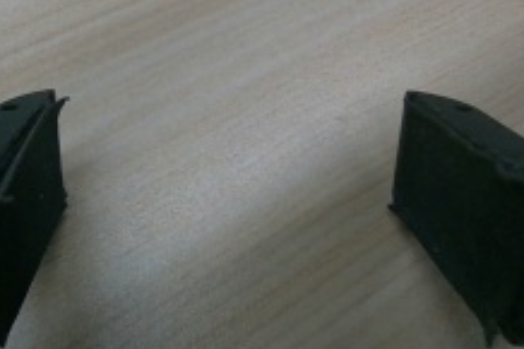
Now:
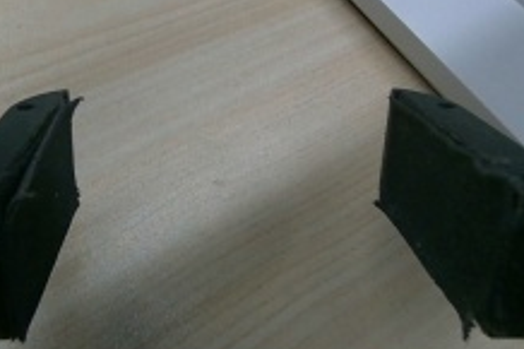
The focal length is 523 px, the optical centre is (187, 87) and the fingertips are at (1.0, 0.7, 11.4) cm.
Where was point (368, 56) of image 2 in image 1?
out of view
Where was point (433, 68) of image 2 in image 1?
out of view
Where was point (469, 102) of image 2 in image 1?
out of view
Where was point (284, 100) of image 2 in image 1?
[407, 27]
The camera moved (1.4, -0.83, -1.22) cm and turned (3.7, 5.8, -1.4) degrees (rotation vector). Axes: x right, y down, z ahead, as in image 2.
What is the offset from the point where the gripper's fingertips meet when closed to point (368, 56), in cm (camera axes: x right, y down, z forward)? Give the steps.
Match in image 1: out of view, so can't triangulate
Depth ≈ 15.5 cm
Right of the camera = (x - centre x) · depth / focal length = (368 - 187) · 15.5 / 523 = 5.4 cm
Down from the camera = (y - centre y) · depth / focal length = (56 - 87) · 15.5 / 523 = -0.9 cm
Offset = (right, down, depth) - fingertips = (5.4, -0.9, 15.5) - (1.0, 0.7, 11.4) = (4.4, -1.6, 4.1) cm
Between the fingers? no
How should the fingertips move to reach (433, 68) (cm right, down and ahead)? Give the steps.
Match in image 1: out of view, so can't triangulate
Depth ≈ 14.3 cm
Right of the camera = (x - centre x) · depth / focal length = (433 - 187) · 14.3 / 523 = 6.7 cm
Down from the camera = (y - centre y) · depth / focal length = (68 - 87) · 14.3 / 523 = -0.5 cm
Offset = (right, down, depth) - fingertips = (6.7, -0.5, 14.3) - (1.0, 0.7, 11.4) = (5.7, -1.2, 2.9) cm
Between the fingers? no
